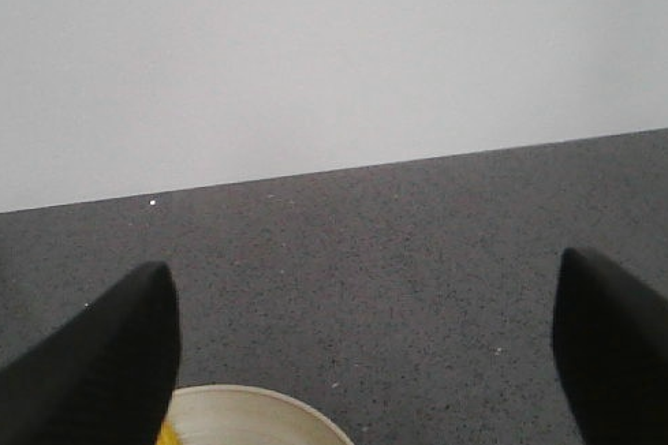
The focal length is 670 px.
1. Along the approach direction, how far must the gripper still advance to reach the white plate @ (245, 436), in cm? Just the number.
18.0
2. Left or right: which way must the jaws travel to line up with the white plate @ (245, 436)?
left
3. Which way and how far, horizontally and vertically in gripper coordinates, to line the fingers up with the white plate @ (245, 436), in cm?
6.1 left, then 21.5 down
